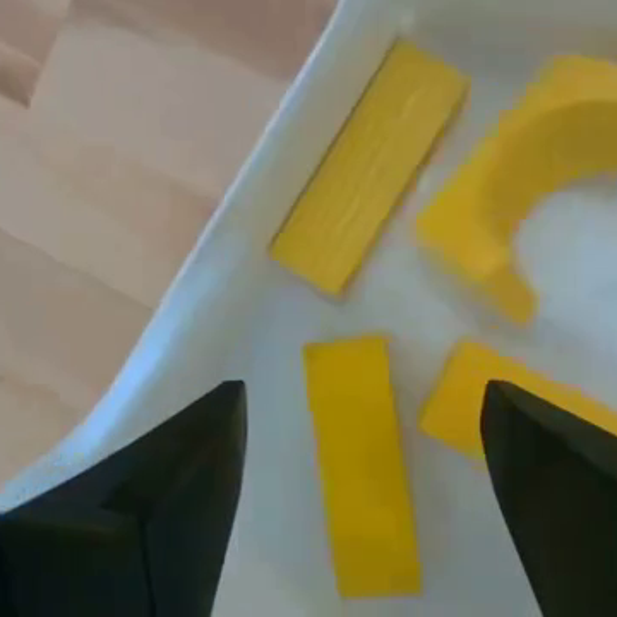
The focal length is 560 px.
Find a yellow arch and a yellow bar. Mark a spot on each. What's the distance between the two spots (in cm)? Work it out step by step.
Yellow arch: pixel (539, 168), depth ≈ 15.2 cm
Yellow bar: pixel (369, 165), depth ≈ 17.1 cm
Difference across the image ≈ 4.5 cm
Depth difference = 17.1 - 15.2 = 1.9 cm
Distance = √(difference across the image² + depth difference²) = √(4.5² + 1.9²) = 4.9 cm
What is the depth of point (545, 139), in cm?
14.4
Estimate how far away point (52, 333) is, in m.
0.195
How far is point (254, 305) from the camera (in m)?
0.184
